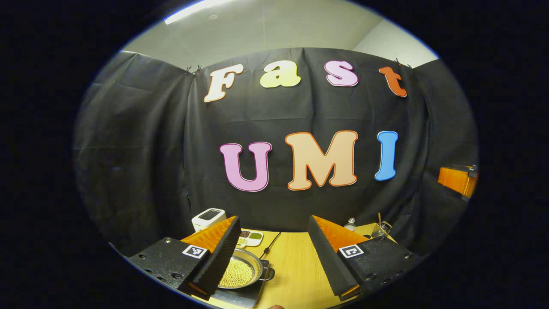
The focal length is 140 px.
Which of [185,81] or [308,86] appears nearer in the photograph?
[308,86]

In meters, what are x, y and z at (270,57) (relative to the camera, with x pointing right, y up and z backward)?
(-0.034, 0.716, -0.649)

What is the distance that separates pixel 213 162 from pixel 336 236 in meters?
0.78

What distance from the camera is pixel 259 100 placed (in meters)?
0.66

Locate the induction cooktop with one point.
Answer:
[242, 294]

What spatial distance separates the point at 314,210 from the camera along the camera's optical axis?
63.6cm

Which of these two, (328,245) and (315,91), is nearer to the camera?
(328,245)

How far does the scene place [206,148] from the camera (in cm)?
76.0

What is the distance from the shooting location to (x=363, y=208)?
0.59m

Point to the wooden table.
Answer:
(296,262)

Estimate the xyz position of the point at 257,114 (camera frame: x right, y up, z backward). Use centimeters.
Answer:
(-9.3, 24.9, -66.3)

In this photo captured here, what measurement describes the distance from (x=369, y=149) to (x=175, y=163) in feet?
3.86

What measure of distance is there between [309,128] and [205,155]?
624mm

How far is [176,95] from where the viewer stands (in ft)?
2.35

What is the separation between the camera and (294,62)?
610 millimetres

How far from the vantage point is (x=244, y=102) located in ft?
2.24

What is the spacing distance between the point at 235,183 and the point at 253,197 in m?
0.13

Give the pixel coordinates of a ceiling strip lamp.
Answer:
(195,9)

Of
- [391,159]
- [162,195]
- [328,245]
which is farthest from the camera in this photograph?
[162,195]

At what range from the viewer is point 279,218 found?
0.68 m
